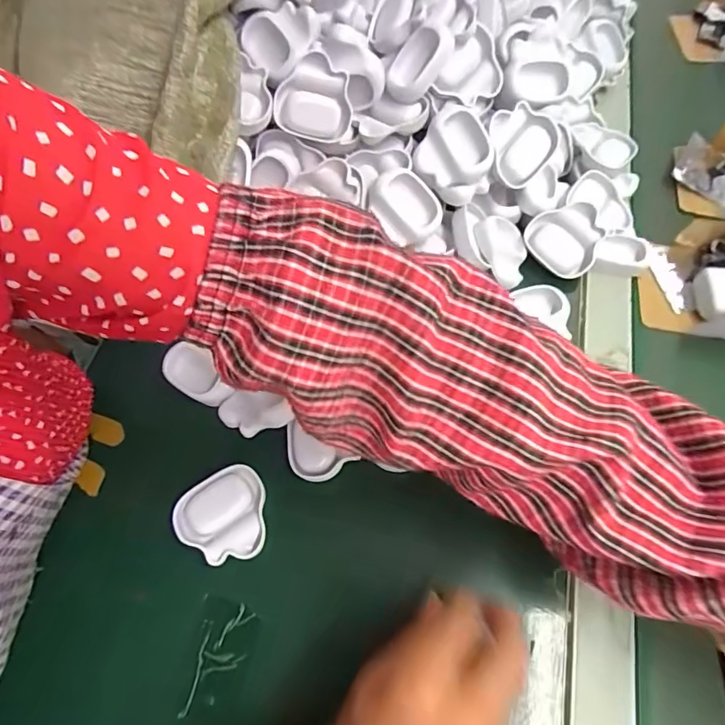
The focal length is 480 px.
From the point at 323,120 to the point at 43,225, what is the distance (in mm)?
292

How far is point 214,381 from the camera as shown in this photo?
380 millimetres

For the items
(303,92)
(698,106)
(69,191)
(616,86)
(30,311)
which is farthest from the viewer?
(698,106)

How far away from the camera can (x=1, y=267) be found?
158 mm

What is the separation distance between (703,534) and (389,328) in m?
0.172

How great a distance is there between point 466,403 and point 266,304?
0.101 m

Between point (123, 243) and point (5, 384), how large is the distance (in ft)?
0.334

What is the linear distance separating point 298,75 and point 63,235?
0.960 ft

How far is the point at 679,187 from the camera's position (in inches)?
18.71

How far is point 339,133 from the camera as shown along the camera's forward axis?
40.6 centimetres

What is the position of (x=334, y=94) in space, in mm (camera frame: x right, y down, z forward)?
(-23, -217, 390)

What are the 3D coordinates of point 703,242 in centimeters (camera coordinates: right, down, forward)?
(30.6, -10.8, 43.1)

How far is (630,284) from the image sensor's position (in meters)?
0.432

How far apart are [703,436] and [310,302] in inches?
8.06

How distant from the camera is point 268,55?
1.259 feet

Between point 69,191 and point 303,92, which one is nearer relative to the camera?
point 69,191

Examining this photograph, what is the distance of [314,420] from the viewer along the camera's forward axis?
0.711ft

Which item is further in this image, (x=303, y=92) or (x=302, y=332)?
(x=303, y=92)

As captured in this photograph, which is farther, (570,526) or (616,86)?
(616,86)

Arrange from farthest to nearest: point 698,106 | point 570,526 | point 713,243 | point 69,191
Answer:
point 698,106, point 713,243, point 570,526, point 69,191

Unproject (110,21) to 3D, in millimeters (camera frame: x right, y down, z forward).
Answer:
(-179, -242, 341)

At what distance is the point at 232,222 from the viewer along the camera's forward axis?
17.9 centimetres

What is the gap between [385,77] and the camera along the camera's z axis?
1.315 ft
